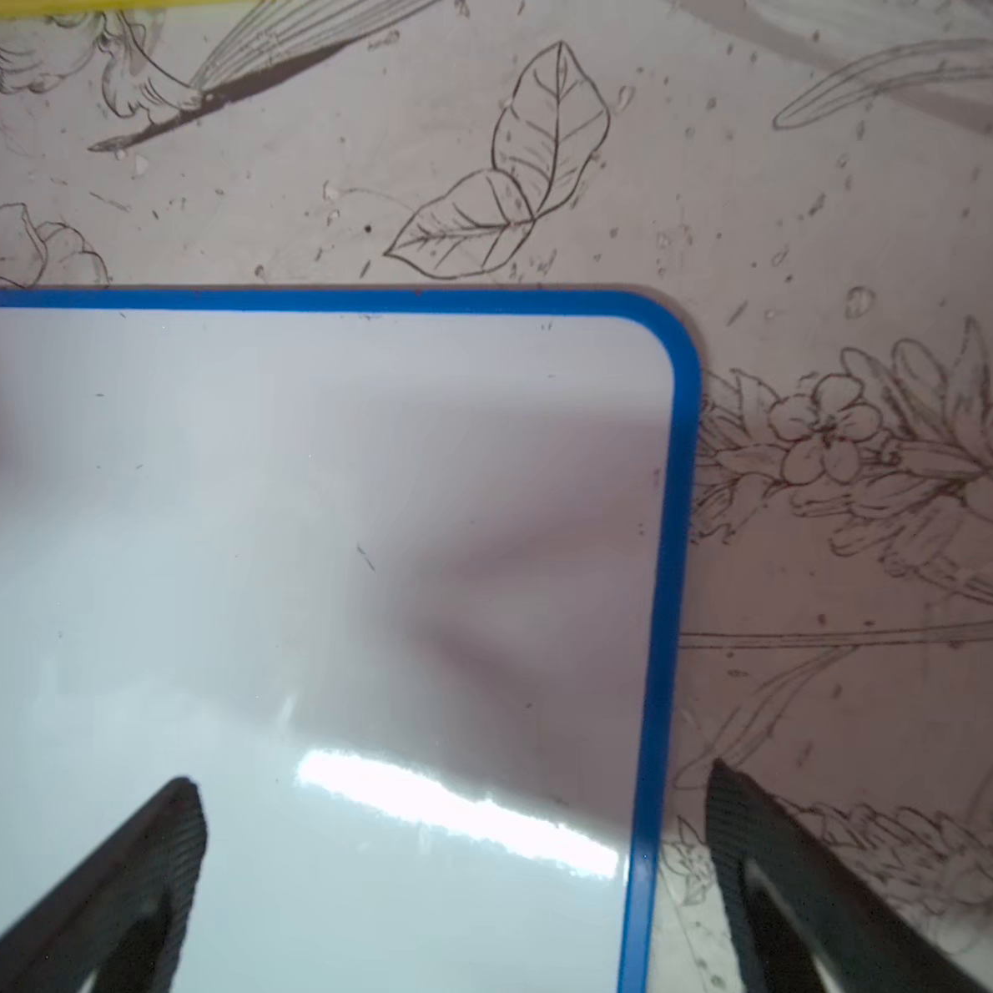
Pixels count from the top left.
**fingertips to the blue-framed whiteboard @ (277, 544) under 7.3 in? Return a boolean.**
true

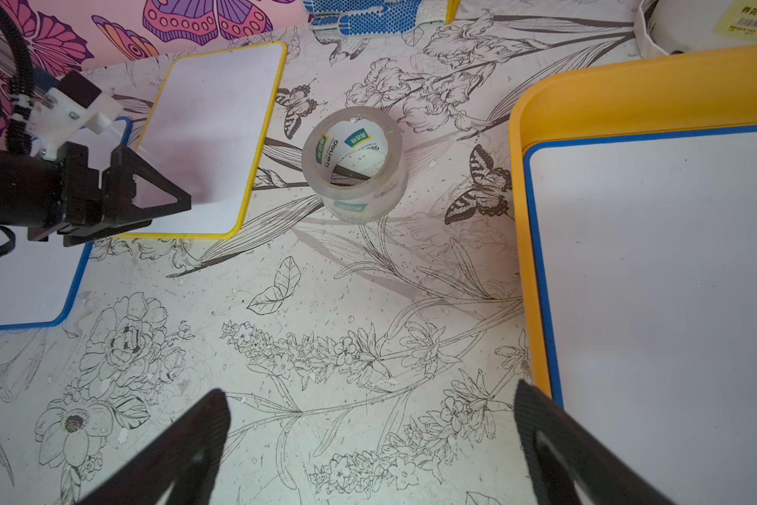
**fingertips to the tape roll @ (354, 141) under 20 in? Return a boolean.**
true

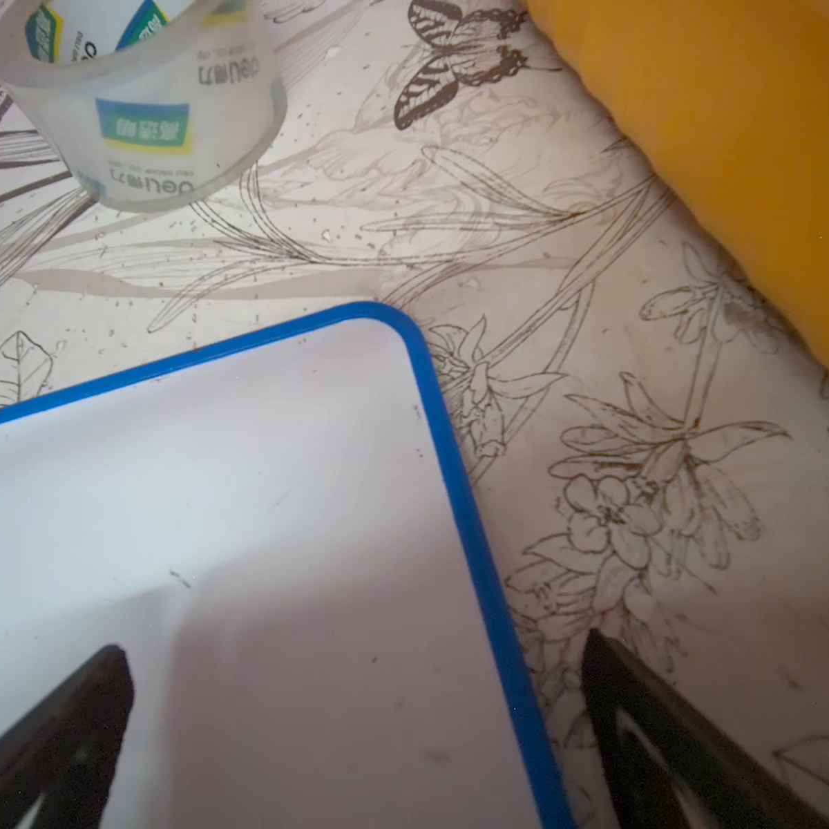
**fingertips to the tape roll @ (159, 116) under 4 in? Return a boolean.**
false

